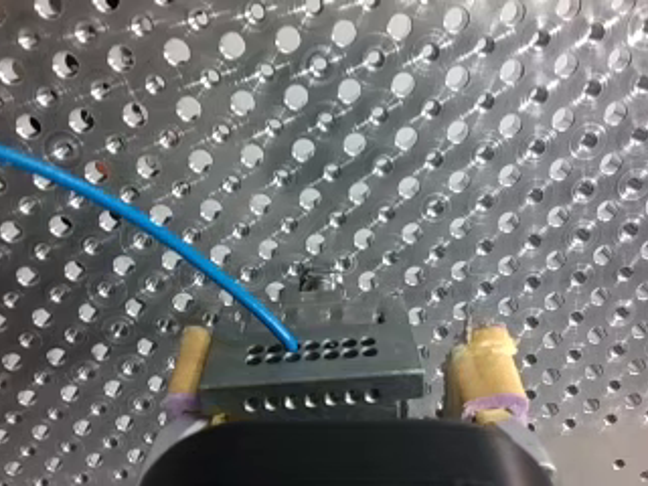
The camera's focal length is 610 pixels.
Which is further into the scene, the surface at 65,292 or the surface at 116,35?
The surface at 65,292.
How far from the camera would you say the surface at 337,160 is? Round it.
About 24 cm.
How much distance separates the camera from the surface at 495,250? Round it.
About 25 cm.
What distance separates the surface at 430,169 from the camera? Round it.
About 24 cm.
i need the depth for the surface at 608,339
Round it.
About 27 cm.
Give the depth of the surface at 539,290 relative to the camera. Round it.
About 26 cm.
